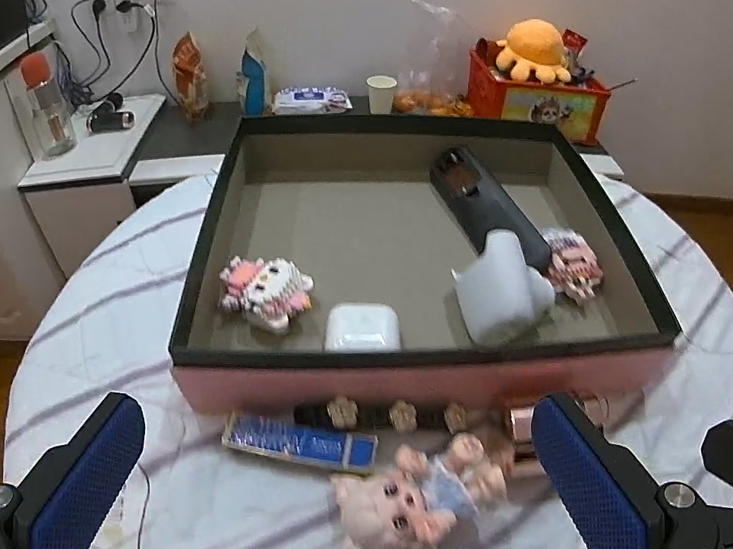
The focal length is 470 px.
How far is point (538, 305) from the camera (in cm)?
25.5
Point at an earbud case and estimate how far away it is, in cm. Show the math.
Location: (361, 328)
Endpoints: (326, 328), (399, 328)
Apparent span = 399 - 326 = 73 px
True span ≈ 4.2 cm
Distance from the camera = focal length · true span / apparent span = 470 · 4.2 / 73 = 27.0 cm
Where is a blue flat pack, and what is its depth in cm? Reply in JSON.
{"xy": [299, 441], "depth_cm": 22.5}
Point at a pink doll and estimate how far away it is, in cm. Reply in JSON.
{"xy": [412, 503], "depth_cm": 18.5}
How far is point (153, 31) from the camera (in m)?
1.036
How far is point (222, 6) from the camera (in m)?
1.032
